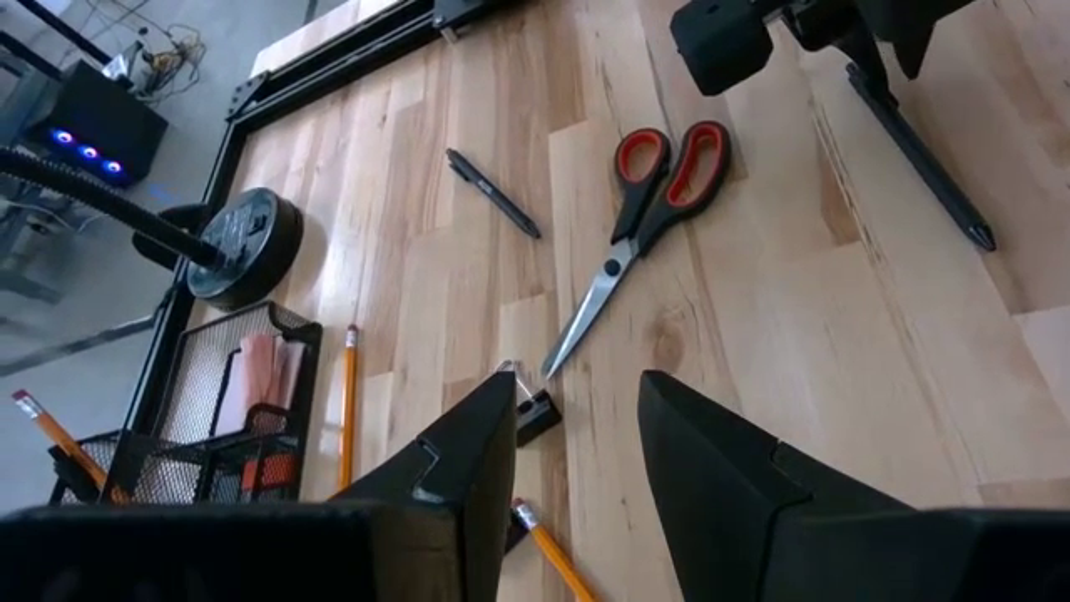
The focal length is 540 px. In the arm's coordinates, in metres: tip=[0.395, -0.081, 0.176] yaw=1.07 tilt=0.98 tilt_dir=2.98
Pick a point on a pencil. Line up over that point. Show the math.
Pencil: pixel (552, 550)
Spot straight below the gripper: (742, 533)
Offset right in the image ≈ -0.095 m
Offset up in the image ≈ -0.003 m
Image right, in the arm's axes = (cos(yaw), sin(yaw)) = (cos(1.07), sin(1.07)) = (0.480, 0.877)
Image up, in the arm's axes = (-sin(yaw), cos(yaw)) = (-0.877, 0.480)
Move = offset right × image right + offset up × image up = -0.095 × (0.480, 0.877) + (-0.003) × (-0.877, 0.480) = (-0.043, -0.085) m
Goal = tip + move = (0.395, -0.081) + (-0.043, -0.085) = (0.352, -0.166) m
Length of the move = √((-0.043)² + (-0.085)²) = 0.095 m
Lined up already (within 0.02 m)? 0.095 ≥ 0.02, so no
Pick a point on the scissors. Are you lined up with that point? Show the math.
Scissors: pixel (652, 211)
Spot straight below the gripper: (742, 533)
Offset right in the image ≈ -0.016 m
Offset up in the image ≈ 0.192 m
Image right, in the arm's axes = (cos(yaw), sin(yaw)) = (cos(1.07), sin(1.07)) = (0.480, 0.877)
Image up, in the arm's axes = (-sin(yaw), cos(yaw)) = (-0.877, 0.480)
Move = offset right × image right + offset up × image up = -0.016 × (0.480, 0.877) + 0.192 × (-0.877, 0.480) = (-0.176, 0.078) m
Goal = tip + move = (0.395, -0.081) + (-0.176, 0.078) = (0.219, -0.003) m
Length of the move = √((-0.176)² + 0.078²) = 0.193 m
Lined up (within 0.02 m)? 0.193 ≥ 0.02, so no
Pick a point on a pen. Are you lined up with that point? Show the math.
Pen: pixel (465, 169)
Spot straight below the gripper: (742, 533)
Offset right in the image ≈ -0.162 m
Offset up in the image ≈ 0.288 m
Image right, in the arm's axes = (cos(yaw), sin(yaw)) = (cos(1.07), sin(1.07)) = (0.480, 0.877)
Image up, in the arm's axes = (-sin(yaw), cos(yaw)) = (-0.877, 0.480)
Move = offset right × image right + offset up × image up = -0.162 × (0.480, 0.877) + 0.288 × (-0.877, 0.480) = (-0.330, -0.004) m
Goal = tip + move = (0.395, -0.081) + (-0.330, -0.004) = (0.065, -0.085) m
Length of the move = √((-0.330)² + (-0.004)²) = 0.330 m
Lined up (within 0.02 m)? 0.330 ≥ 0.02, so no
